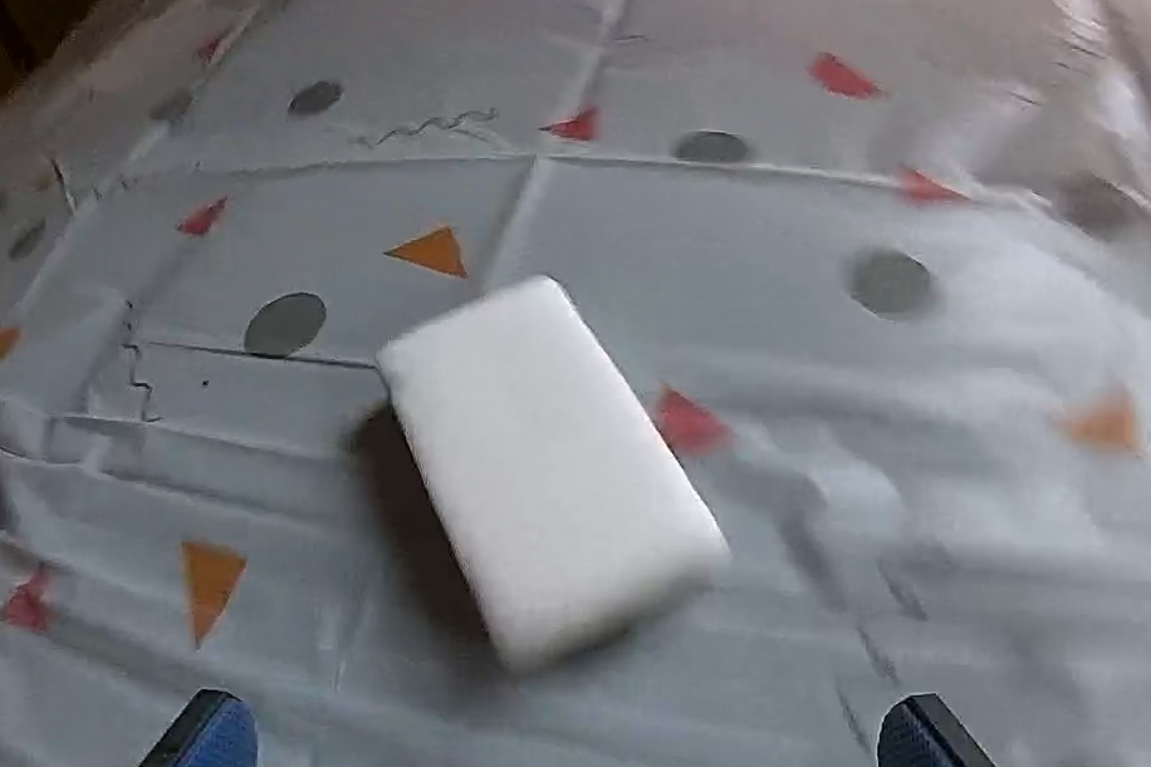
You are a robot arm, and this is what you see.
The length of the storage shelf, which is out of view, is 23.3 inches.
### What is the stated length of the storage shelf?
The stated length of the storage shelf is 23.3 inches.

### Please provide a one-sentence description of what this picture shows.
The picture shows a white rectangular block with rounded edges above or on a pale grey covering printed with red and orange triangles and grey circles, with two blue and black gripper tips at the bottom edge.

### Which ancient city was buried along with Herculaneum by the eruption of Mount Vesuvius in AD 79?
The city of Pompeii was buried by that eruption.

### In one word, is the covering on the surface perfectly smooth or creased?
Creased.

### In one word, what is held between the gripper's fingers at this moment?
Nothing.

### Does the width of the sponge at (552,470) exceed 10 centimeters?
no

